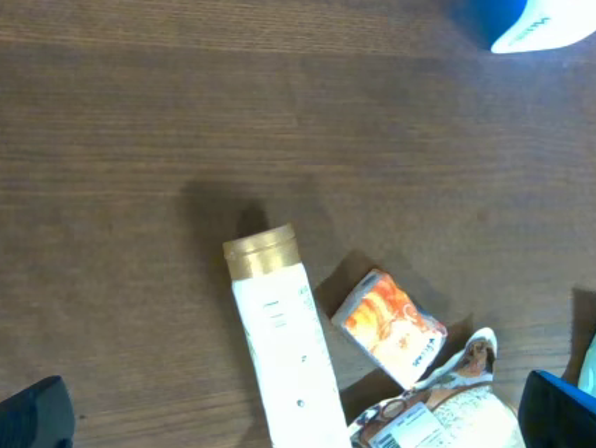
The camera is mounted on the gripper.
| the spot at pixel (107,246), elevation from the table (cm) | 0.0 |
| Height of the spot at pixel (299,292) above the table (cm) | 4.2 |
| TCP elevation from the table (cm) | 23.4 |
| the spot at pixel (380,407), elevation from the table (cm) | 1.6 |
